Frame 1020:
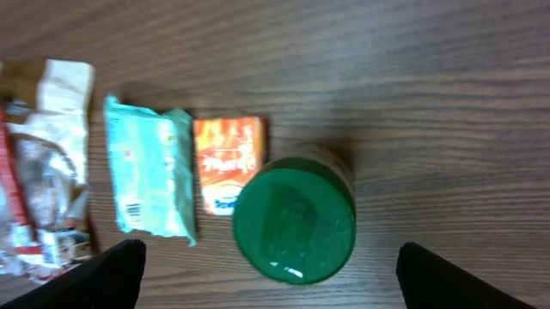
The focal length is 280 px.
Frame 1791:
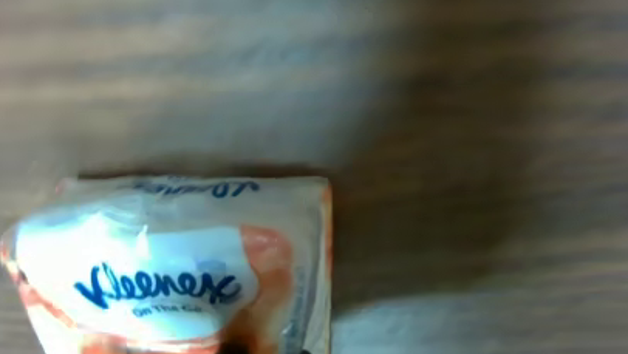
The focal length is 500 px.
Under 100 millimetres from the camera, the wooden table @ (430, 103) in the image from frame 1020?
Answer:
No.
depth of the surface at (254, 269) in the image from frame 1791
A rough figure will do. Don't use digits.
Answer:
Seventy-nine millimetres.
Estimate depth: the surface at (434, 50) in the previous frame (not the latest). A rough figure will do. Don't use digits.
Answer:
One hundred eighty-six millimetres.
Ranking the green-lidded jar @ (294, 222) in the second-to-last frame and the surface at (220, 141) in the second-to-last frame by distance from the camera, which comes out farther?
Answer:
The surface at (220, 141) in the second-to-last frame.
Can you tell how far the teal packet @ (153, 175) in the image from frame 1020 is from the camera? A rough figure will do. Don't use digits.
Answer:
Two hundred twenty-eight millimetres.
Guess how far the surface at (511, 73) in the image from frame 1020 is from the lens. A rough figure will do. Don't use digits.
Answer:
One hundred seventy-seven millimetres.
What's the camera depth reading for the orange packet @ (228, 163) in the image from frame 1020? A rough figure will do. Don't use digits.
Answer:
Two hundred eight millimetres.
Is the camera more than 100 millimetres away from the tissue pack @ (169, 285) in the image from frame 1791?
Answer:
No.
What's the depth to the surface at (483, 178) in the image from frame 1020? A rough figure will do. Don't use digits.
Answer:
One hundred ninety-two millimetres.
